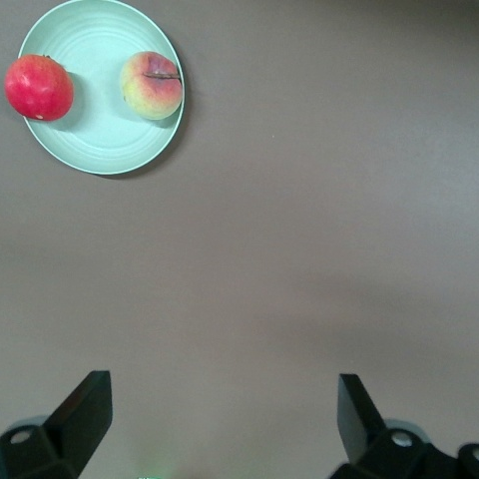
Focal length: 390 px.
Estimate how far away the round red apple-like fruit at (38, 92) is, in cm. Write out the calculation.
Actual size ≈ 7.7 cm
Edges: (38, 55), (38, 119)
Size in pixels = 119 - 55 = 64 px
Depth = focal length × actual size / size in pixels = 390 × 7.7 / 64 = 46.9 cm
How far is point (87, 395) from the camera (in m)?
0.129
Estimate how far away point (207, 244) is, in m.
0.590
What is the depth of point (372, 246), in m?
0.596
